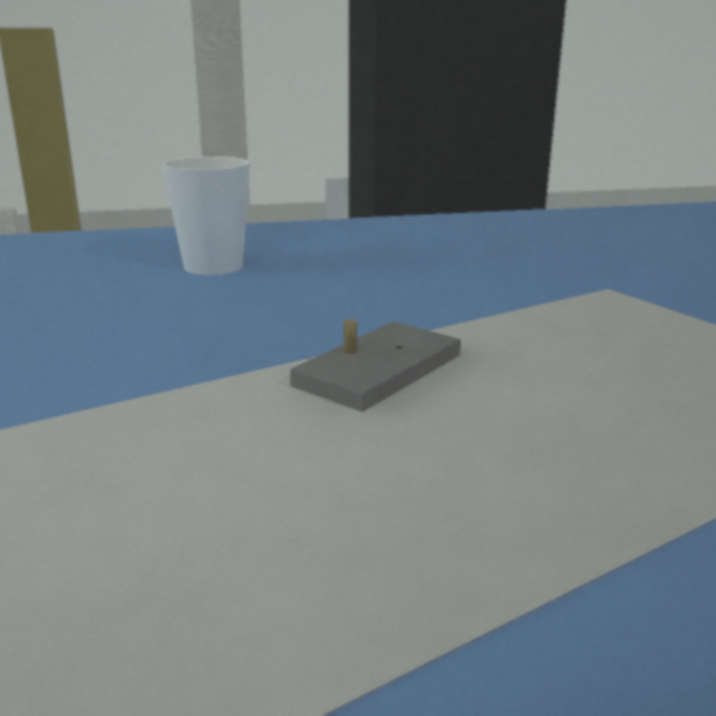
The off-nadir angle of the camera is 67 degrees.
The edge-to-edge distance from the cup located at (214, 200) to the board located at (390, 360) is 0.187 m.
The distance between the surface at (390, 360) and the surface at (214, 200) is 0.237 m.
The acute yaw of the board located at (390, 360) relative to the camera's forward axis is 38 degrees.
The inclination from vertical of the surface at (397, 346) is 90 degrees.
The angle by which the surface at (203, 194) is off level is 83 degrees.
